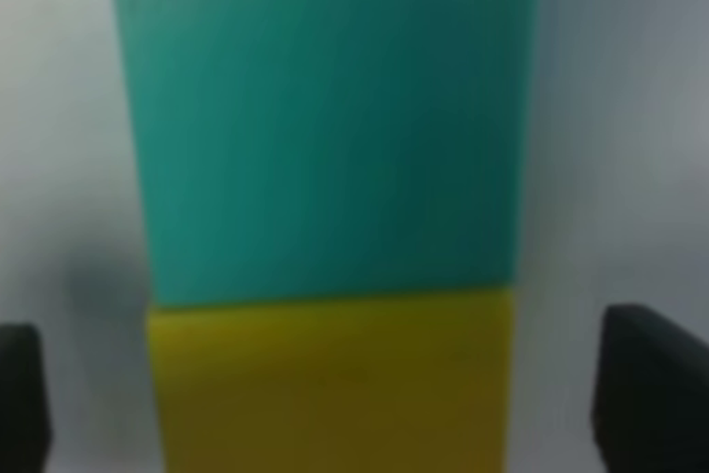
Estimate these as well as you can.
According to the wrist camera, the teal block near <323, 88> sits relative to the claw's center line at 0.047 metres up.
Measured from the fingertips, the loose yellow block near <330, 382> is 0.020 metres away.
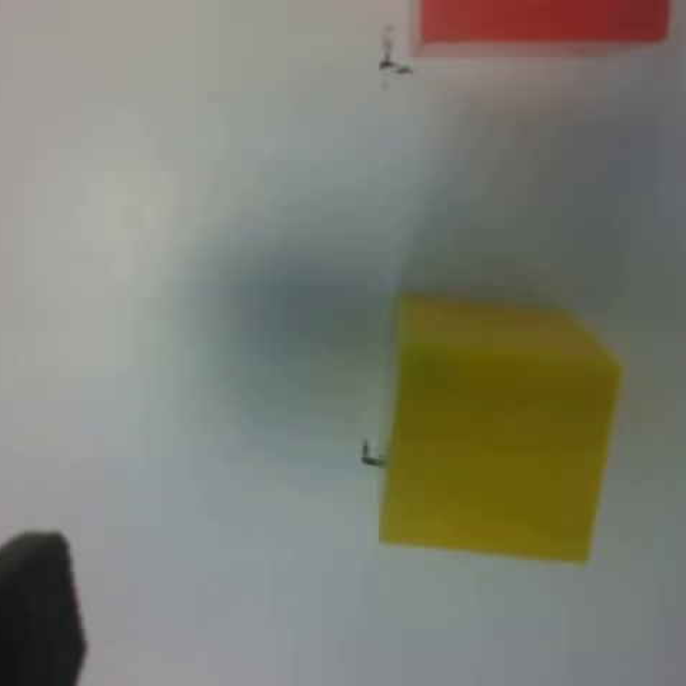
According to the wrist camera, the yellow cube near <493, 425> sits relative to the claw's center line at 0.003 metres up.
